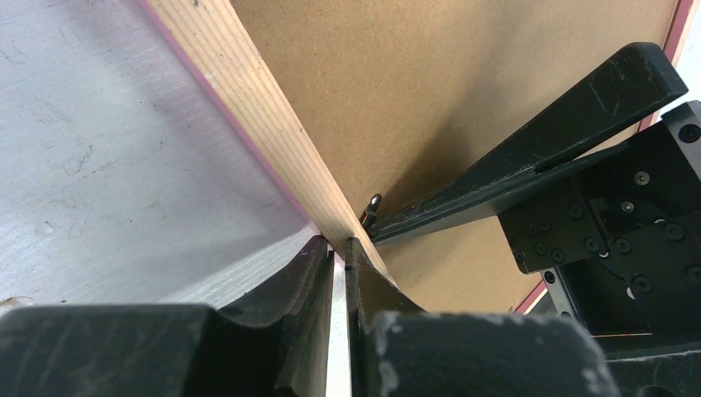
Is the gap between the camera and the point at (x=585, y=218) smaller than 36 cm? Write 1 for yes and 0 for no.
1
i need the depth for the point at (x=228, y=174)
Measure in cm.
12.1 cm.
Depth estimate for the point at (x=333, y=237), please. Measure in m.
0.141 m.
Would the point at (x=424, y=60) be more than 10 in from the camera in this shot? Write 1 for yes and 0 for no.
0
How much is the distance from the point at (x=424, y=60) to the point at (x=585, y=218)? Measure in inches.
3.7 in.
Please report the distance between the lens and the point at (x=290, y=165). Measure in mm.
117 mm.
